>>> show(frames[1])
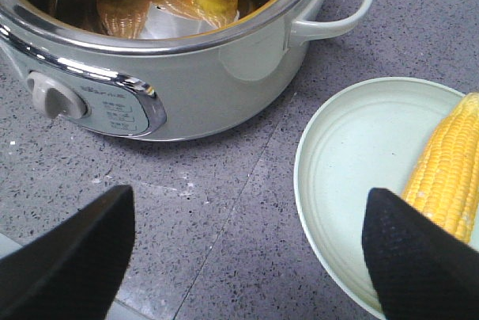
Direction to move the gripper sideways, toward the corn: right.
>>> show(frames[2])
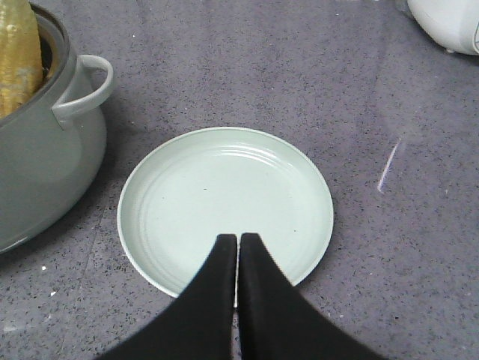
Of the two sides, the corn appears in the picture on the left.
